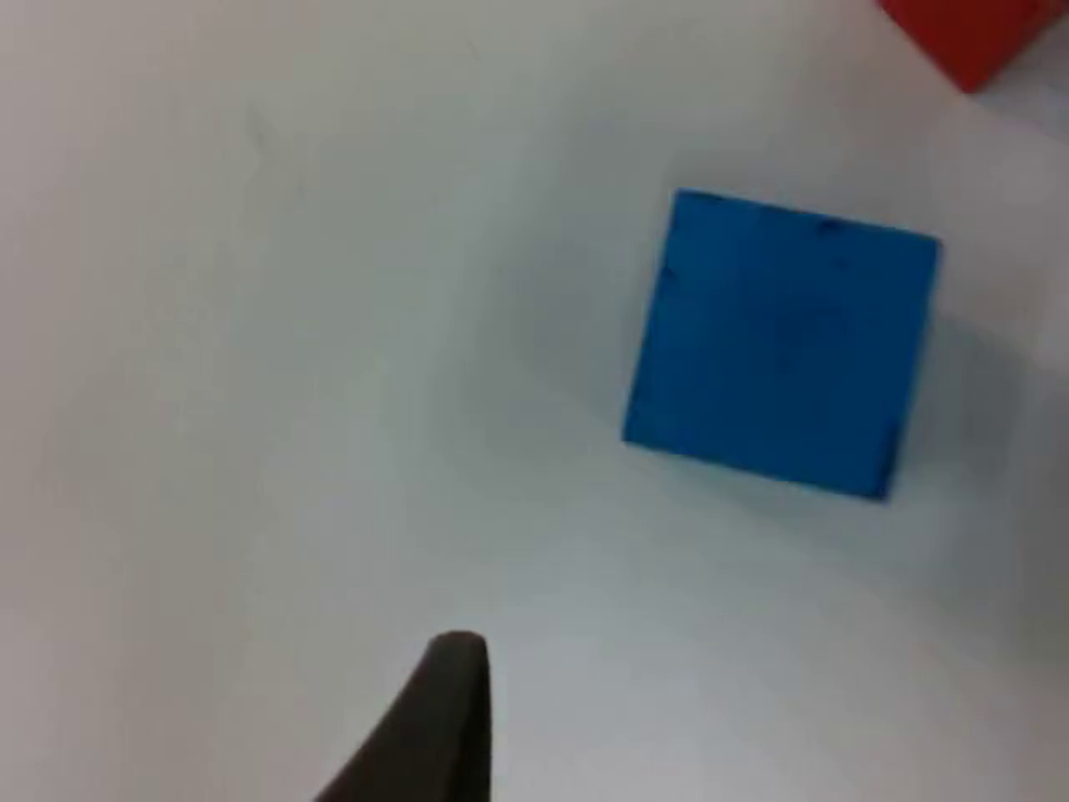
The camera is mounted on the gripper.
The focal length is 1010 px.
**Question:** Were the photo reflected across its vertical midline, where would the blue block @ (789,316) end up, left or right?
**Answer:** Left.

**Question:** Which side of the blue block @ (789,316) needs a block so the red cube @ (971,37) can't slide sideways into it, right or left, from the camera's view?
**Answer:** Right.

